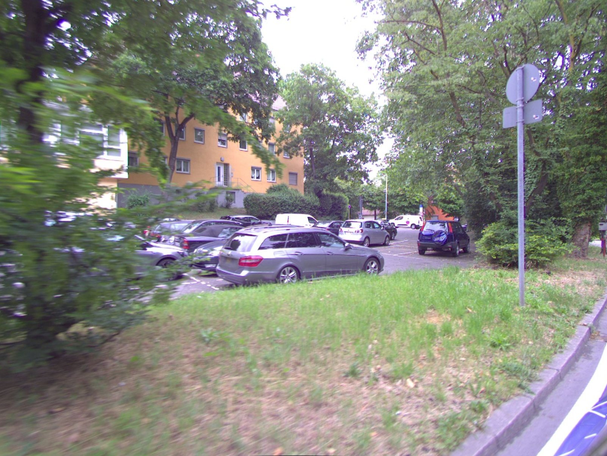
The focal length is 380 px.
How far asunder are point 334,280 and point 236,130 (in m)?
4.08

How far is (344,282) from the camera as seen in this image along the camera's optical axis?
7.80 meters

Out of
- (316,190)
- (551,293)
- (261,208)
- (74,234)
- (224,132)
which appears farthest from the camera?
(316,190)

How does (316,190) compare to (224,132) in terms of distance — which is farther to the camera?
(316,190)

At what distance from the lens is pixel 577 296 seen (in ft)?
22.6

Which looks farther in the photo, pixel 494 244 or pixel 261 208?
pixel 261 208

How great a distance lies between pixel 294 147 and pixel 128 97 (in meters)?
34.8

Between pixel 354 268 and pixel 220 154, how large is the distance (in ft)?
90.3

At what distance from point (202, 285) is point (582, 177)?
1377 cm

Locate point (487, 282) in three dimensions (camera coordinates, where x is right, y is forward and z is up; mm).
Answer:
(3745, 7741, -1071)

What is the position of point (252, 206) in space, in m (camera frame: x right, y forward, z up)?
(-4.27, 31.19, 1.73)

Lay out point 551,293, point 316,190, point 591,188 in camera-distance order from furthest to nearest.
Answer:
point 316,190, point 591,188, point 551,293

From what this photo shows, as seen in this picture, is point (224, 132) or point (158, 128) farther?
point (158, 128)

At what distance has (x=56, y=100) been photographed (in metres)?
1.74

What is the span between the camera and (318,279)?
8.71 meters

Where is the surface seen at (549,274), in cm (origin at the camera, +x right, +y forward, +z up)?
(609, 946, -110)

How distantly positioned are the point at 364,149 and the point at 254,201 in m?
11.6

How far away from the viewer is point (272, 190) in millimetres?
34505

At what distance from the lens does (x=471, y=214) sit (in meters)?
27.3

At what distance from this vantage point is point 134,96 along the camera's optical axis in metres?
1.68

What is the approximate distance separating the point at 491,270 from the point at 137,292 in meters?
8.81

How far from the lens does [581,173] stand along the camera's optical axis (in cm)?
1388

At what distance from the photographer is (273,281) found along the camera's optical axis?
811 centimetres
